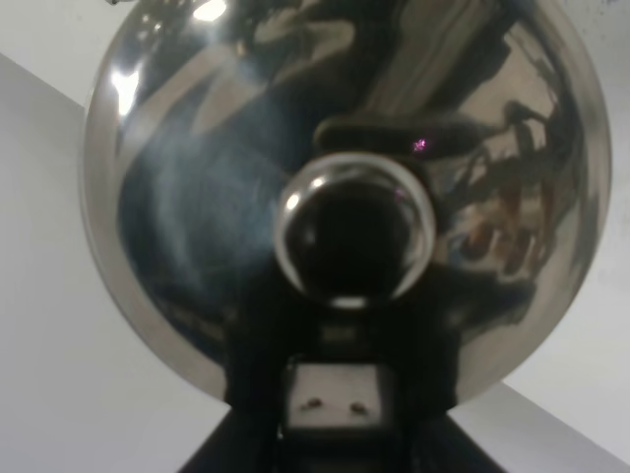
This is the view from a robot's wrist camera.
Operator: What is the direct line distance between the point at (356, 431) and the point at (382, 452), in inches? Just the number.
Robot: 0.3
Operator: How far does the camera sit from the point at (355, 442), in inches? Just the number.
Robot: 3.5
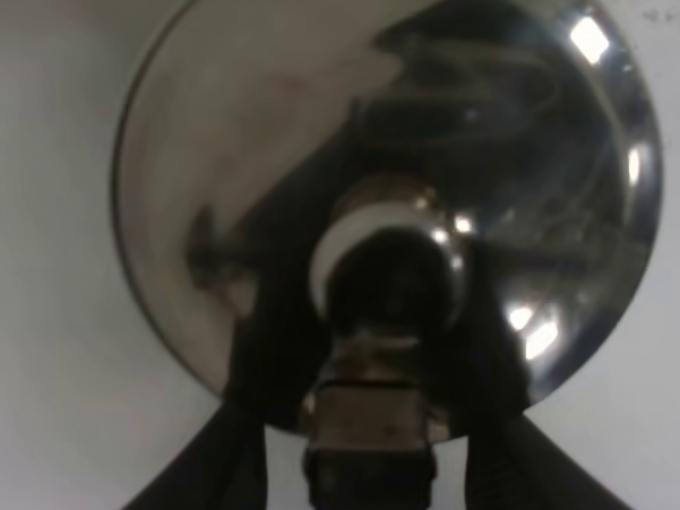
Operator: What is the direct line distance between the domed lid at (266, 123) and the point at (83, 198), in inches? Just the number.
Robot: 3.3
Operator: How far does the camera sit from the domed lid at (266, 123), in inches? Just the number.
Robot: 4.1
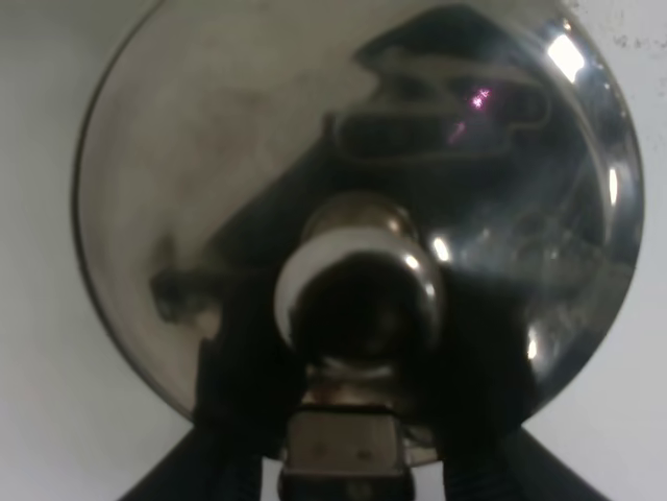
Operator: What is the direct line distance between the point at (50, 310) and the point at (26, 475), in inches? Just the number.
Robot: 2.1
Operator: How far does the camera sit from the point at (72, 448), in inches? Just the number.
Robot: 7.1
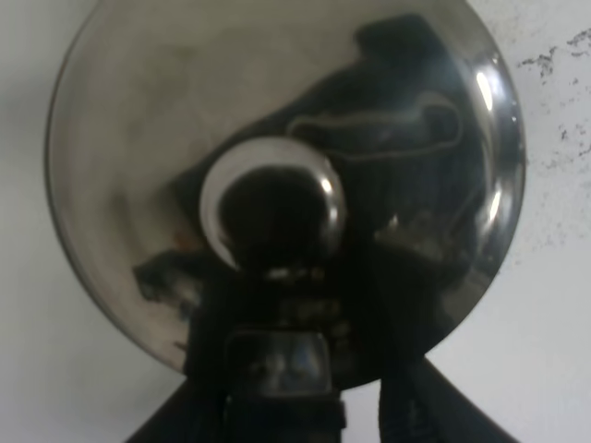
Operator: What is the direct line distance between the loop handle at (273, 205) and the point at (218, 80), in inches? Just the number.
Robot: 1.0
Operator: How far does the camera sit from the loop handle at (273, 205), in inches? Just the number.
Robot: 3.9
